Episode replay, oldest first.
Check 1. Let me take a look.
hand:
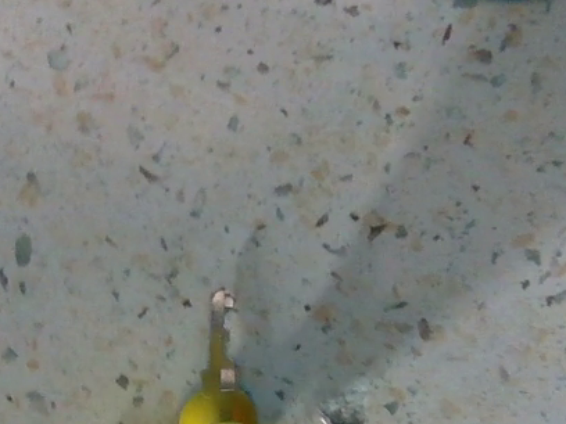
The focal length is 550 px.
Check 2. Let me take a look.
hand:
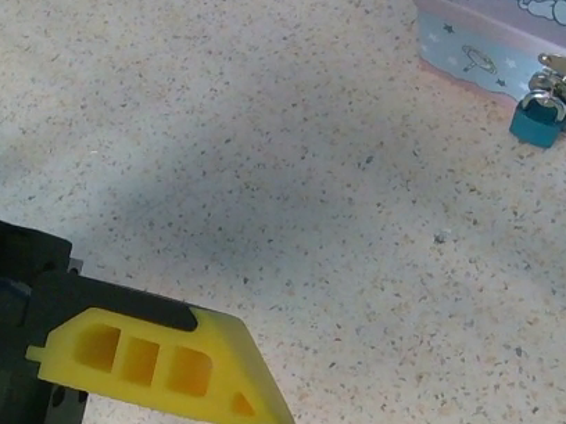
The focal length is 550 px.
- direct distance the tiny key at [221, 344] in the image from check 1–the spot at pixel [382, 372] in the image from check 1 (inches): 1.1
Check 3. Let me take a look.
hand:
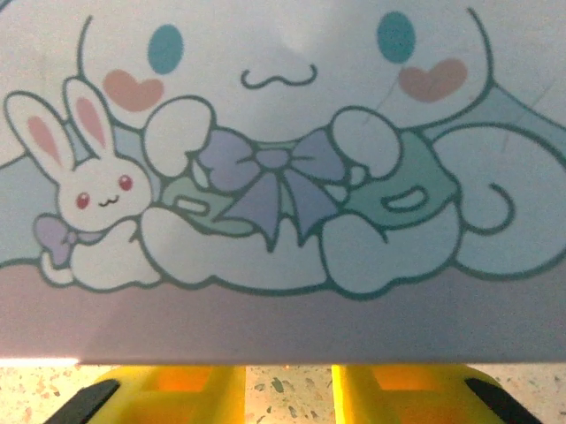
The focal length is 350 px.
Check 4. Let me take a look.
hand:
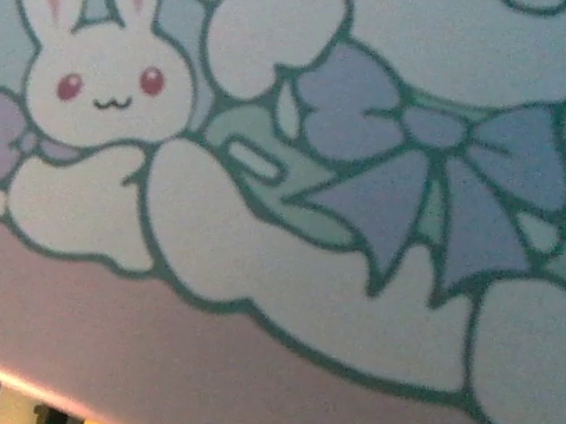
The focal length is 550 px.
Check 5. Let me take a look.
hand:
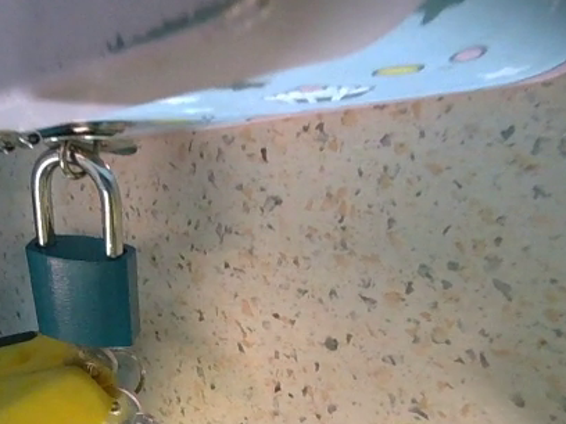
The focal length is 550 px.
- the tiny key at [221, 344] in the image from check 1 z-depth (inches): 3.7
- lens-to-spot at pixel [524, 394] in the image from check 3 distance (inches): 4.3
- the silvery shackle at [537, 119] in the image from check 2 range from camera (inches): 11.6
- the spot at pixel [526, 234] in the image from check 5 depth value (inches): 3.8
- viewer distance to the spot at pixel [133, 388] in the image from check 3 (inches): 2.4
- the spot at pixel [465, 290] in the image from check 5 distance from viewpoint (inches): 4.1
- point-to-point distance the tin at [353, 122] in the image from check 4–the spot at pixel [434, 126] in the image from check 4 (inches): 0.3
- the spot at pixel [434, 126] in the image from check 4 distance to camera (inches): 2.1
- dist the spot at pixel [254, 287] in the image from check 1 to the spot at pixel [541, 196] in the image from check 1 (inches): 1.9
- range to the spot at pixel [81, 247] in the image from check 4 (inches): 2.1
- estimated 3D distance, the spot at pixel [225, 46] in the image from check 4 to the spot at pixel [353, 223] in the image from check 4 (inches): 0.9
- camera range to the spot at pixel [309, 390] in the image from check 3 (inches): 4.5
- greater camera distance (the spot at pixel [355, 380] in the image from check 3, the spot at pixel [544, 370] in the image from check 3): spot at pixel [544, 370] in the image from check 3
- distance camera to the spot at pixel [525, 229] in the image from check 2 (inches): 12.0
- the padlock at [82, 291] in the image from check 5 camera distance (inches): 4.6
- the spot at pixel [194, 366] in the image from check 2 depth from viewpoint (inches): 5.1
